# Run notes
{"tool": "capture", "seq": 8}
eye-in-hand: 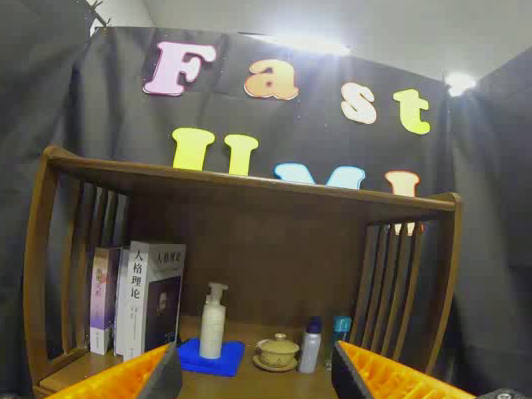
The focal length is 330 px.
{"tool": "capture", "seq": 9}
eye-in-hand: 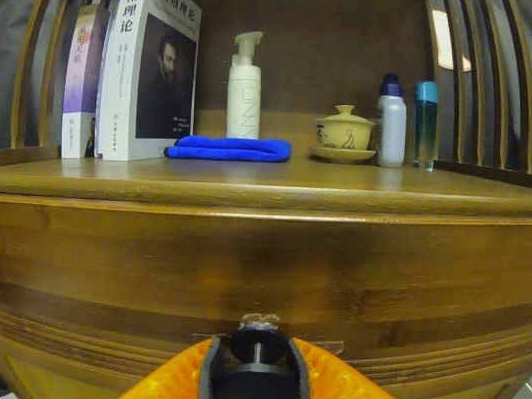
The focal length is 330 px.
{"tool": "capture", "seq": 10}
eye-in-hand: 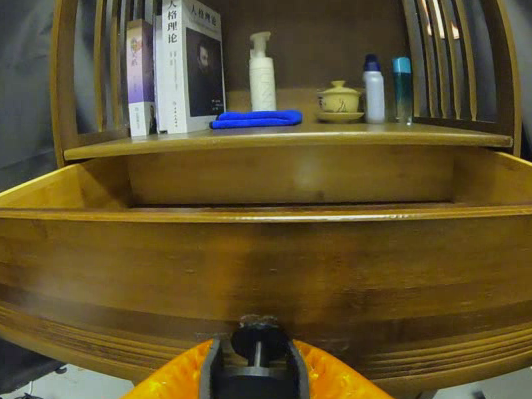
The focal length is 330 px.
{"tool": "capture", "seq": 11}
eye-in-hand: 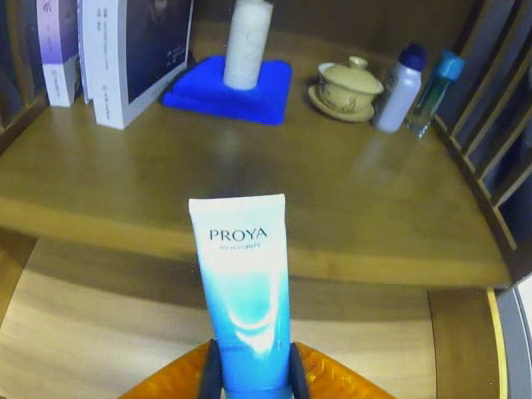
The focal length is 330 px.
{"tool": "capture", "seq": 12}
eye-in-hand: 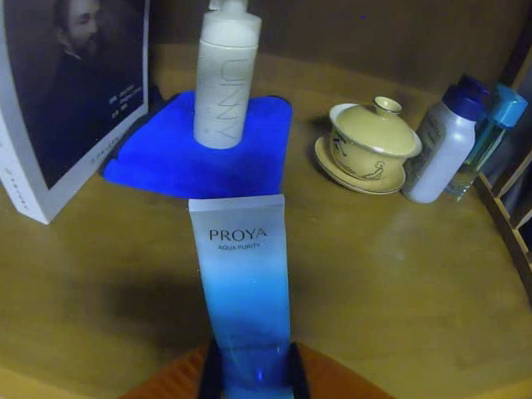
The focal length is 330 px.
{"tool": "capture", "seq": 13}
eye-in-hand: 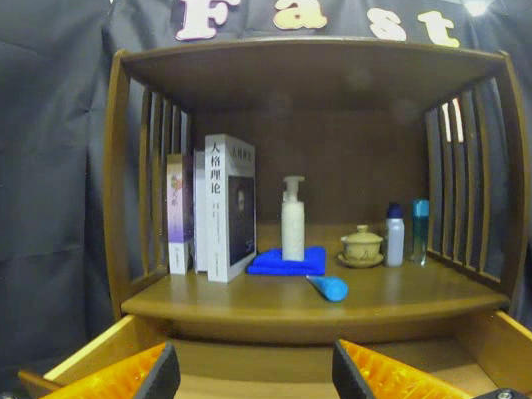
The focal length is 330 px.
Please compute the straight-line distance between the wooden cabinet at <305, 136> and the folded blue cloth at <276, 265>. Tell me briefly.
32.9 centimeters

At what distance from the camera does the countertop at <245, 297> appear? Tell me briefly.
Somewhere near 43.7 centimeters.

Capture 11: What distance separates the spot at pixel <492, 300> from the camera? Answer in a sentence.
It's 25.5 centimeters away.

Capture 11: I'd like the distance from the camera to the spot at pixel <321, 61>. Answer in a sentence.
That's 44.0 centimeters.

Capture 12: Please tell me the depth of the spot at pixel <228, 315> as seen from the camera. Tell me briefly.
Maybe 12.0 centimeters.

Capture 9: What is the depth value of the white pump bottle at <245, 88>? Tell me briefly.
Looks like 39.4 centimeters.

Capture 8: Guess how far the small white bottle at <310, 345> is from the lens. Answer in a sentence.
It's roughly 54.9 centimeters from the lens.

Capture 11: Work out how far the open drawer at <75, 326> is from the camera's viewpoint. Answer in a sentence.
It's roughly 26.1 centimeters from the lens.

